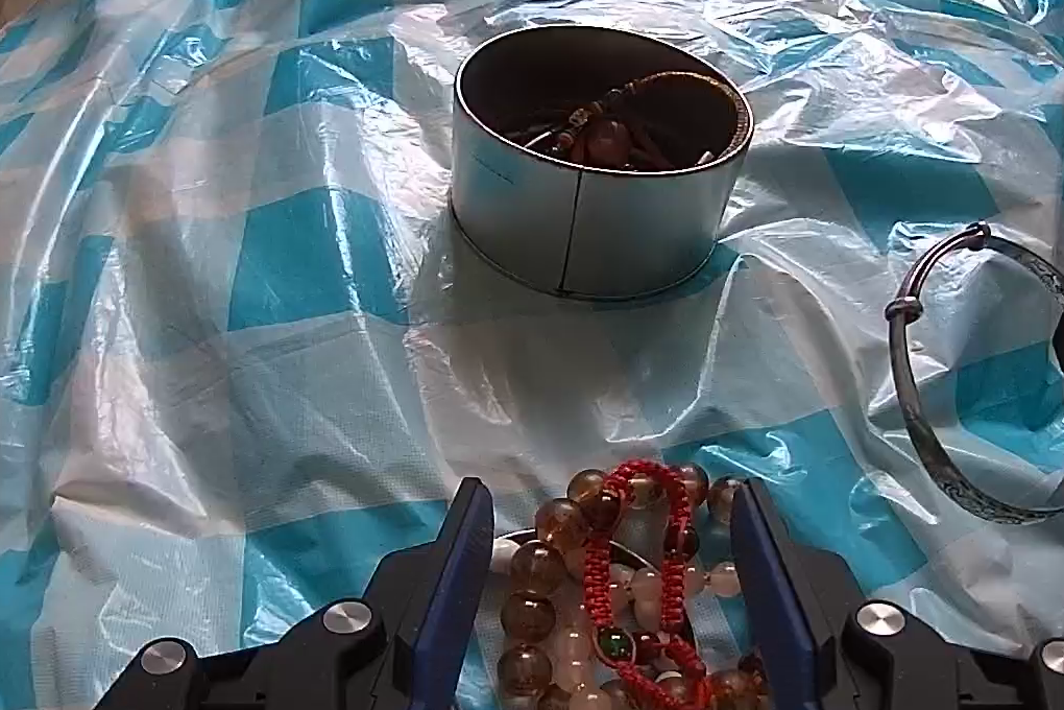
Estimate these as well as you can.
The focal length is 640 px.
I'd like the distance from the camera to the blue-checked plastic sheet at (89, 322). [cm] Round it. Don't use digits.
fifteen centimetres
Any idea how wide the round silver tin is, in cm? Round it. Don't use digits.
nine centimetres
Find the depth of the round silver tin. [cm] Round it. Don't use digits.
seventeen centimetres
